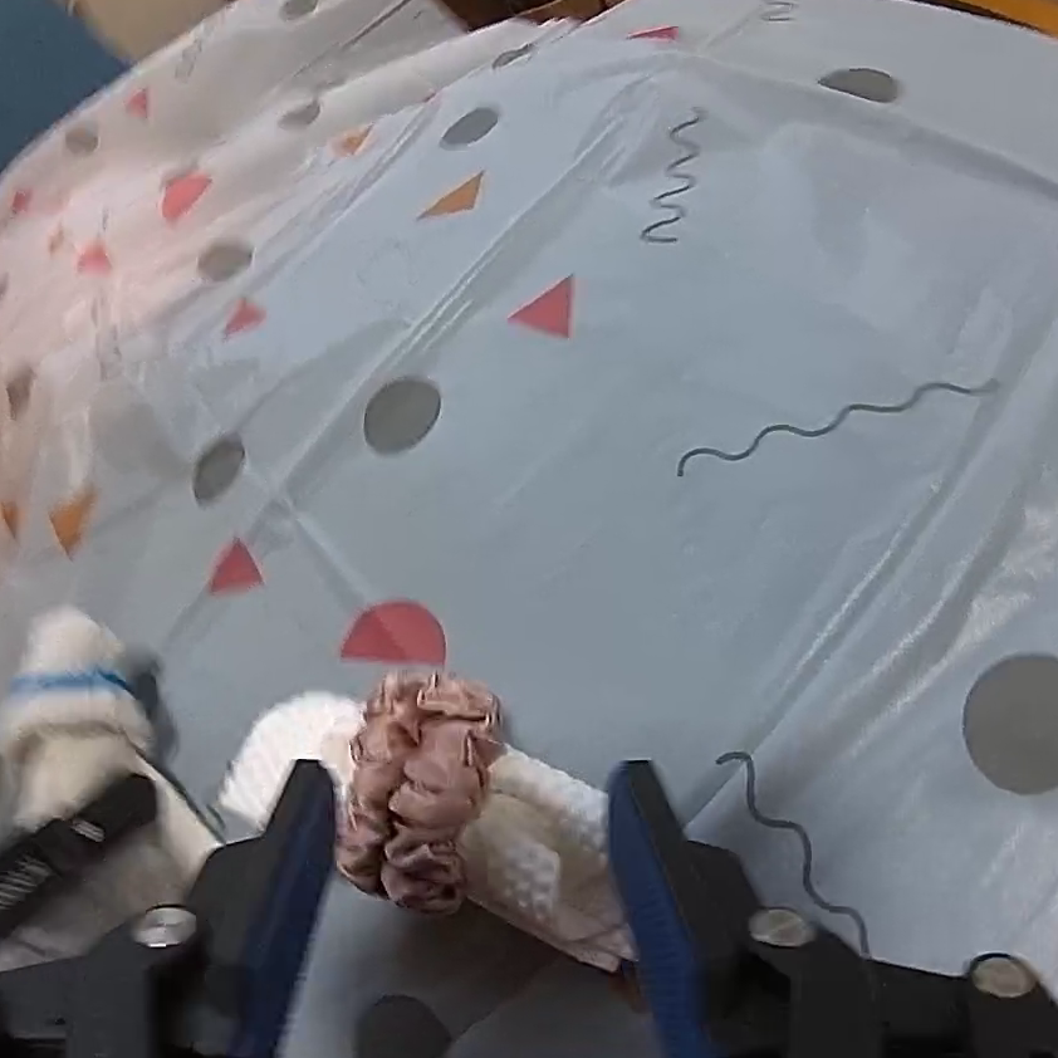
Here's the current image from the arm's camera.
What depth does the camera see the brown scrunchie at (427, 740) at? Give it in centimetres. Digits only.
16.3
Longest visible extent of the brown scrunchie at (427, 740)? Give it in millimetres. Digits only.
51
